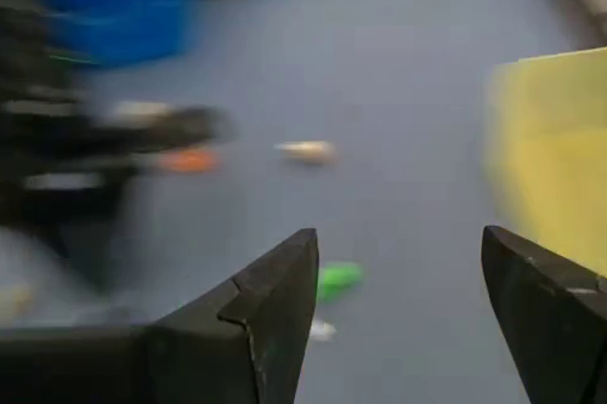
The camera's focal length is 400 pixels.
Query: From the tips of the fingers, how far forward along the approach axis is the yellow tray at [606, 149]? I need it in cm.
Result: 17.4 cm
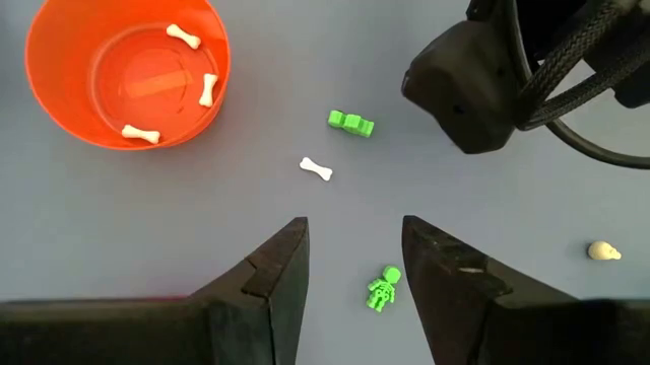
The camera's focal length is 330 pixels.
Query: From the tips of the fingers, how far forward along the approach axis is the white bone at [316, 168]? I need it in cm.
Result: 14.5 cm
